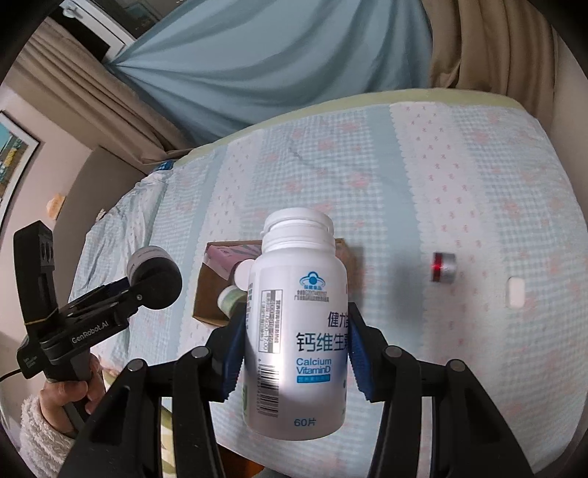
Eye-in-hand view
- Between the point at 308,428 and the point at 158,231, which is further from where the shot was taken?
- The point at 158,231 is deeper.
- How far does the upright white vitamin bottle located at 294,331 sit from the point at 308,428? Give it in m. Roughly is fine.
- The distance is about 0.04m.
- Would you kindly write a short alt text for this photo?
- A robot gripper holds a white supplement bottle above a patterned bed, with a person's hand holding a camera at the left.
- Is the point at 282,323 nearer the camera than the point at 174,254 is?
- yes
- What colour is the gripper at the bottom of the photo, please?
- The gripper is black.
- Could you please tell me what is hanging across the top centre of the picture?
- A draped cloth or curtain
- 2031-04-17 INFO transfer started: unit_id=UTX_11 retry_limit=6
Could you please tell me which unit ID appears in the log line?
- UTX_11
